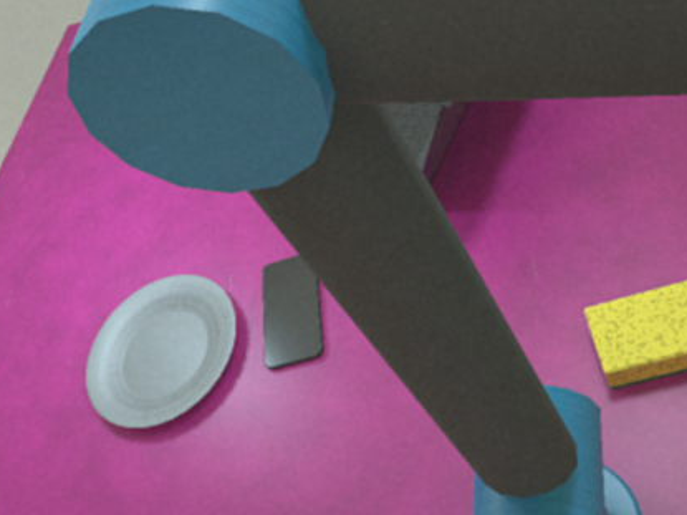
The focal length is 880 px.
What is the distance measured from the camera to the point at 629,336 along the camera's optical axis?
2.744 feet

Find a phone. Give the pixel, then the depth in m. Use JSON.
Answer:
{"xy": [290, 313], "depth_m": 1.036}

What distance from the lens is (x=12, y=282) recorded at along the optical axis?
1.276m

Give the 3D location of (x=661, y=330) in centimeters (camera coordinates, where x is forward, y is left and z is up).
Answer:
(82.9, -28.9, -6.6)

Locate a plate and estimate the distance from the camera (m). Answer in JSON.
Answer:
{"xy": [161, 351], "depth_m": 1.083}

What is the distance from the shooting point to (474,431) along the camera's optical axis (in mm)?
543

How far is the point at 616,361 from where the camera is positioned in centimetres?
82.7

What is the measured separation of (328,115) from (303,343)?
71.7 cm

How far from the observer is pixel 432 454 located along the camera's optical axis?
2.892 feet

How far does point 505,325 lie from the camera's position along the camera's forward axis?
20.25 inches

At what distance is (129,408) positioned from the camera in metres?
1.041

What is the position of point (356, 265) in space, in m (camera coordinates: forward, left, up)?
(0.407, -0.006, -0.004)

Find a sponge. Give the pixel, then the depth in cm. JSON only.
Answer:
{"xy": [661, 333], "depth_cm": 82.7}

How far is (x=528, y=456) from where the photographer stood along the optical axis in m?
0.582

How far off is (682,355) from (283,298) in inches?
17.57
